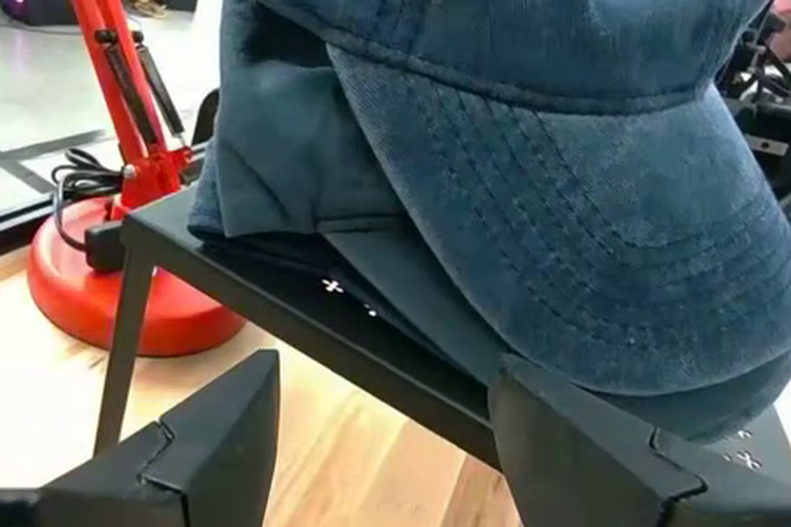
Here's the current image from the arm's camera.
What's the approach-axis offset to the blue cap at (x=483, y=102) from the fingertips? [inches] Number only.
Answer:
2.1
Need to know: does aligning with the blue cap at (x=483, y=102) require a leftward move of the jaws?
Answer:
no
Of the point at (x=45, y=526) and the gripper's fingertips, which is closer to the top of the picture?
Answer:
the gripper's fingertips
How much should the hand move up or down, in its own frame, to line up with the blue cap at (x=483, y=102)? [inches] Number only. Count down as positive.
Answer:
-2.0
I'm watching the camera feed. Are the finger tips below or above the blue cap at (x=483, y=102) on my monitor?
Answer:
below
